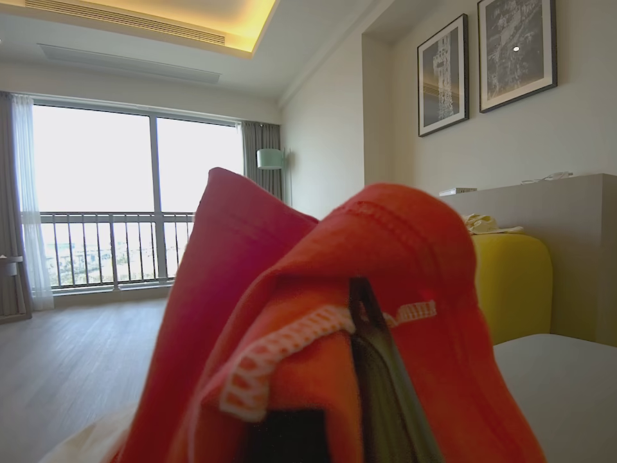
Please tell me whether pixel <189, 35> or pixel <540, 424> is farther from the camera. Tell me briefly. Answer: Pixel <189, 35> is the more distant one.
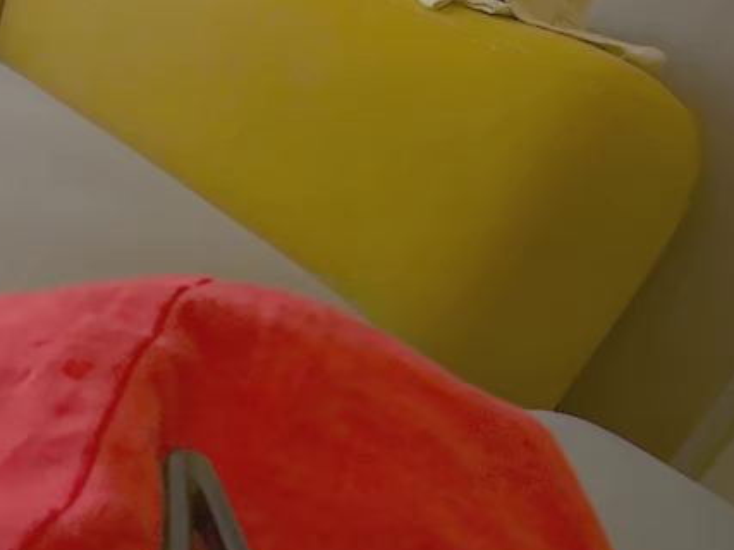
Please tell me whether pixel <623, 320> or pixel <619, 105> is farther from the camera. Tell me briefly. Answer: Pixel <623, 320> is the more distant one.
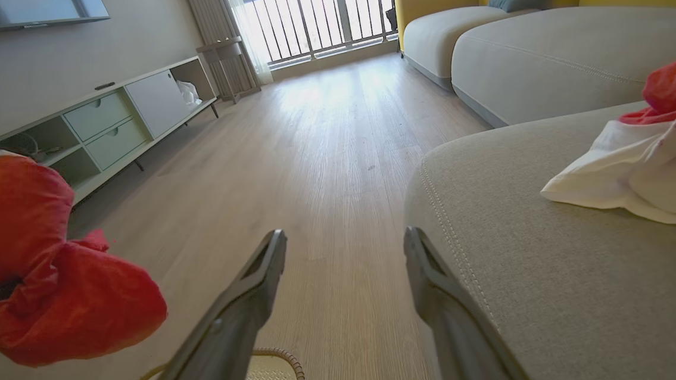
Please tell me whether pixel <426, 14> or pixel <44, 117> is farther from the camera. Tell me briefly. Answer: Pixel <426, 14> is the more distant one.
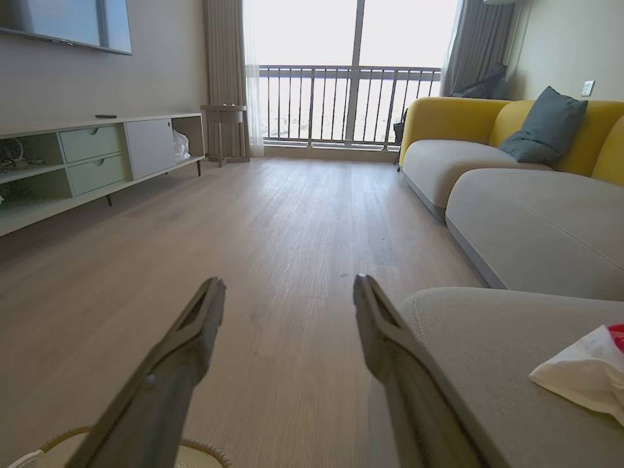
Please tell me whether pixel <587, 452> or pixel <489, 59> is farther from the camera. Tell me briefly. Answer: Pixel <489, 59> is the more distant one.
